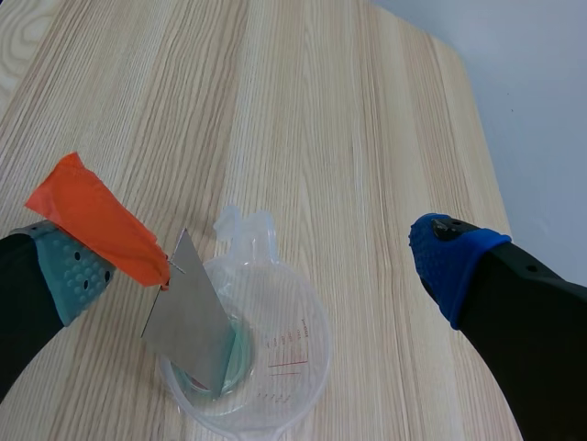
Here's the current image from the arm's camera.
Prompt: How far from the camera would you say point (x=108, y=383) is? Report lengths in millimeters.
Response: 221 millimeters

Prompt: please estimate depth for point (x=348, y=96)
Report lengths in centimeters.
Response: 44.4 centimeters

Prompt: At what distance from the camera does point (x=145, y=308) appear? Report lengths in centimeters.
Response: 24.9 centimeters

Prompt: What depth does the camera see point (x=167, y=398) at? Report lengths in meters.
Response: 0.232 meters

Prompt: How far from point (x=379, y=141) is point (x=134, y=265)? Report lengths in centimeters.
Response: 38.2 centimeters

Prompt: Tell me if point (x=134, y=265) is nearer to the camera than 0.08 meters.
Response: no

